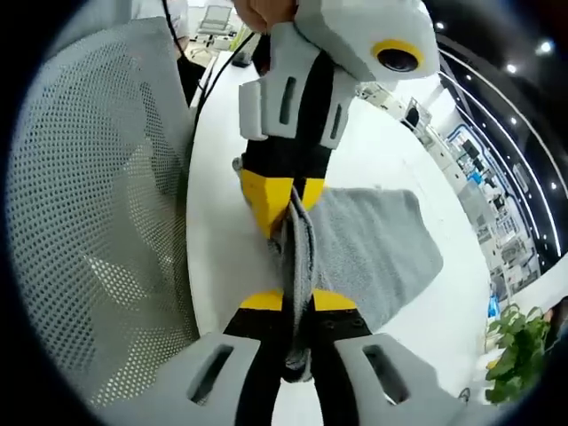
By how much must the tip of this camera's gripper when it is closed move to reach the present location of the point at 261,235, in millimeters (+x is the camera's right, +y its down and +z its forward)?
(-44, -26, 56)

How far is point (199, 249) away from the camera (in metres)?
0.149

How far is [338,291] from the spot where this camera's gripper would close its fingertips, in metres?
0.056

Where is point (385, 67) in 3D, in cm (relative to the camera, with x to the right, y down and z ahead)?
(4.9, -7.5, 7.1)

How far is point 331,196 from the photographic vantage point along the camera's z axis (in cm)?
23.2

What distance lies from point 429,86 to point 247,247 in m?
6.511

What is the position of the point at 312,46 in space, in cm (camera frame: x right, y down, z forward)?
(1.1, -8.9, 7.5)

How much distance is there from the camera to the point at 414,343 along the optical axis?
17.4cm

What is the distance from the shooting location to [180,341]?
9.9 centimetres

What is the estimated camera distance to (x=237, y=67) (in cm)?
41.3

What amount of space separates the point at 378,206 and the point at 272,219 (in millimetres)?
202

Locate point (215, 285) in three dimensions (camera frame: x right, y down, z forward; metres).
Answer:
(-0.067, 0.067, 0.139)

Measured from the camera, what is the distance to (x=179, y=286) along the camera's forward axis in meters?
0.129

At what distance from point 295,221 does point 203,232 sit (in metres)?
0.098

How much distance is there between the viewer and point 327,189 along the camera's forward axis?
23.8cm

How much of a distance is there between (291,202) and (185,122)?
193mm

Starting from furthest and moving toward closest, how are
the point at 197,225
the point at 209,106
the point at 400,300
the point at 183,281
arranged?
the point at 209,106, the point at 400,300, the point at 197,225, the point at 183,281

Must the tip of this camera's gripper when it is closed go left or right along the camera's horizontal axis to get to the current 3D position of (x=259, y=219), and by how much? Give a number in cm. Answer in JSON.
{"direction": "left", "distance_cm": 3.3}

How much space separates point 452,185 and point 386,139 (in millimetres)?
2288

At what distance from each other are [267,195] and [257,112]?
0.153 ft

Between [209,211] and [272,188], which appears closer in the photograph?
[272,188]

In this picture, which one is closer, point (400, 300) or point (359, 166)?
point (400, 300)

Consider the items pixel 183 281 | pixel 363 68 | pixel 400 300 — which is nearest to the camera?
pixel 363 68

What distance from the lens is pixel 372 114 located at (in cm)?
68.9

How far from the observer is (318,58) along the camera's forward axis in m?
0.091

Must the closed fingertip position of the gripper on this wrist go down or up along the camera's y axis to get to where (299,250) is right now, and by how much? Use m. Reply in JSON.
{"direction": "up", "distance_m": 0.029}

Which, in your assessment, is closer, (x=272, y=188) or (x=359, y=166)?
(x=272, y=188)
